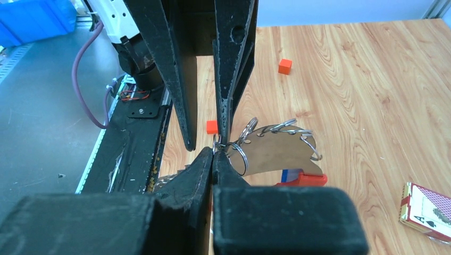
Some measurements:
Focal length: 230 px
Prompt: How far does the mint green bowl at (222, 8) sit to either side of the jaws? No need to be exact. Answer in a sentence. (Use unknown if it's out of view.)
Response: unknown

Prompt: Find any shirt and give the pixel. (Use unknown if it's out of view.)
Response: unknown

